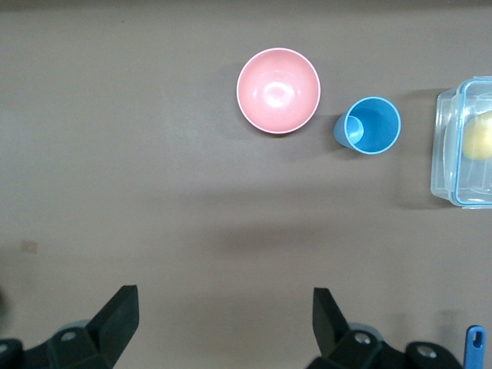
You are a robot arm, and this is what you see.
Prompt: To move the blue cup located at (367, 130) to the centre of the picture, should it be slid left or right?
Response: Left

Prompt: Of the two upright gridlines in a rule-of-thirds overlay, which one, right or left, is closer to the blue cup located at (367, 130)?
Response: Right

